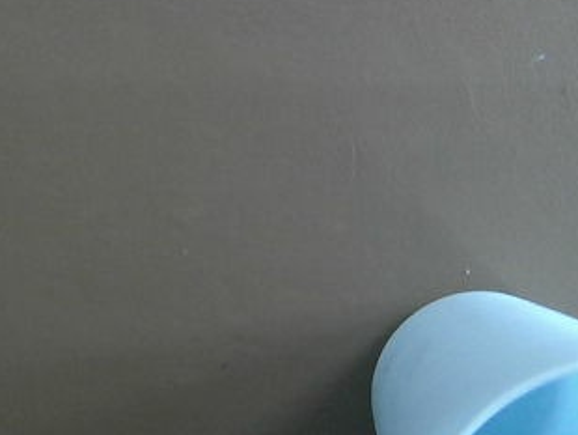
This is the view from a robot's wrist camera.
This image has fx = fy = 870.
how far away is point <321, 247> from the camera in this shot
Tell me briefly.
0.232 m.
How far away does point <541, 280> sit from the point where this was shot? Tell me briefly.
0.241 m or so.
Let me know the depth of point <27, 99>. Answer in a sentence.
It's roughly 0.215 m from the lens.
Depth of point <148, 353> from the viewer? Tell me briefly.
Somewhere near 0.230 m.
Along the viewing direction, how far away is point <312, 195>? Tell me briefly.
About 0.229 m.
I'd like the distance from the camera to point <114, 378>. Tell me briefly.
Looks like 0.230 m.
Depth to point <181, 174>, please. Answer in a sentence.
That's 0.224 m.
